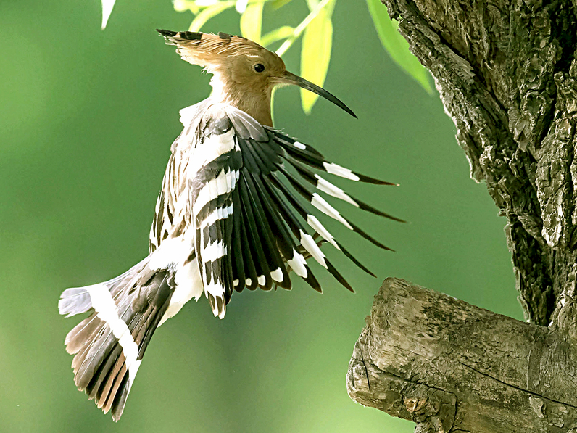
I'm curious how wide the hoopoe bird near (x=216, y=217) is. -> 4.9 inches
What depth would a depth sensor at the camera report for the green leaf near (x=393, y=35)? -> 29.4 inches
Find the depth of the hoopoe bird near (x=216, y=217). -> 22.1 inches
